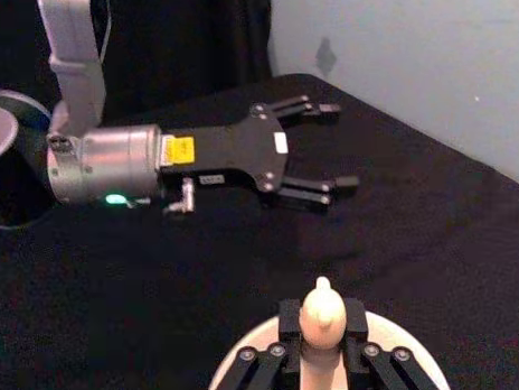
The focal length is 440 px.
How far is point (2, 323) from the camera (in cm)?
37.8
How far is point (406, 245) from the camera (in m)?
0.43
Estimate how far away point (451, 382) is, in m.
0.31
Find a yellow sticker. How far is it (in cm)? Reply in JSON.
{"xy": [177, 149], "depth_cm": 33.4}
